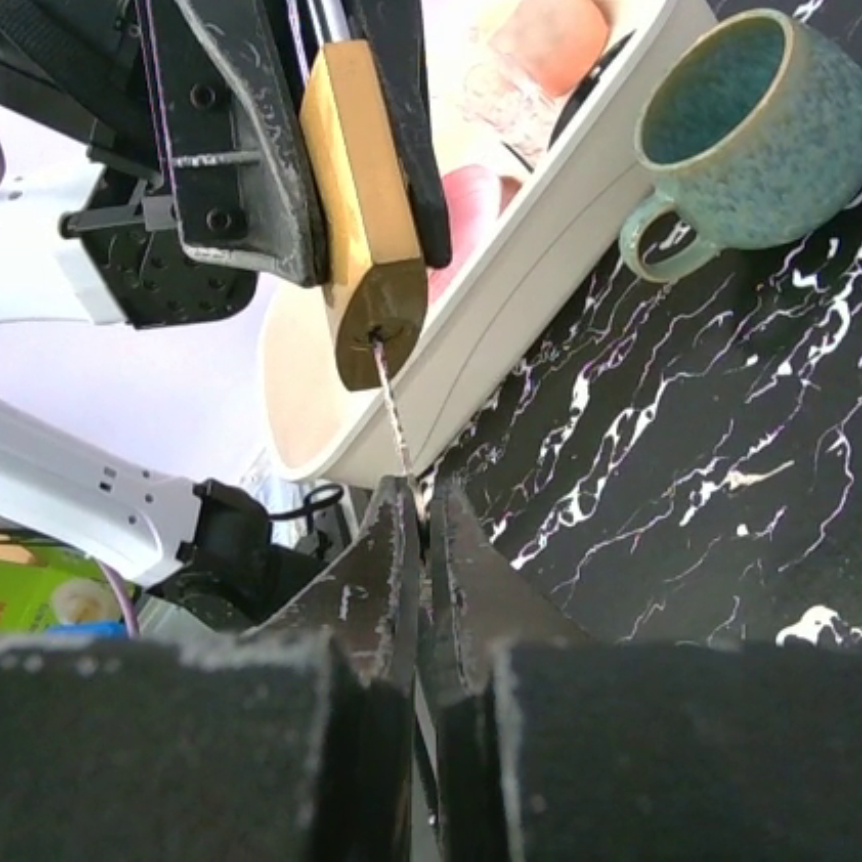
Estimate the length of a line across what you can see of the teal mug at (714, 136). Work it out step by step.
True span ≈ 11.3 cm
Opposite edges: (662, 85), (810, 232)
Apparent span = √((810 - 662)² + (232 - 85)²) = 209 px
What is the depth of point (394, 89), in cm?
16.5
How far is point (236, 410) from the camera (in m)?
0.884
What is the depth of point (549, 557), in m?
0.465
